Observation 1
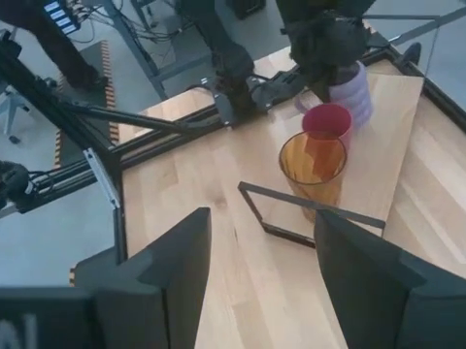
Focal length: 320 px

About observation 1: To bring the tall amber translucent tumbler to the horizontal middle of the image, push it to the left.
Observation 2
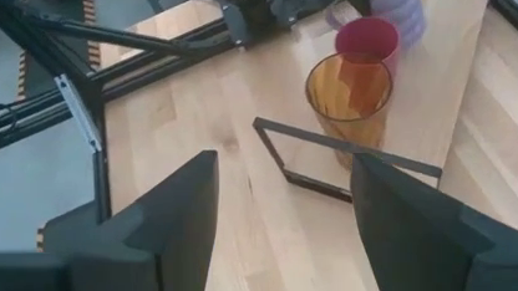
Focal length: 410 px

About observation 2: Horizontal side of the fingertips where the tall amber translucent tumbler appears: right
